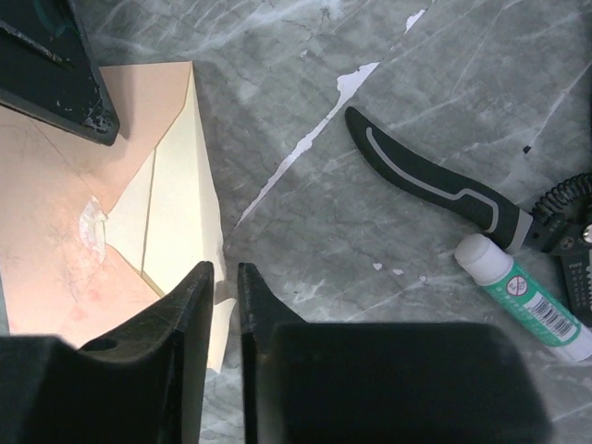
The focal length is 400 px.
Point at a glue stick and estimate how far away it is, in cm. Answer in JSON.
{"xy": [526, 297], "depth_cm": 18.5}
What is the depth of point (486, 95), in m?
0.186
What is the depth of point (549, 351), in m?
0.211
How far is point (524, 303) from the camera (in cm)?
18.6
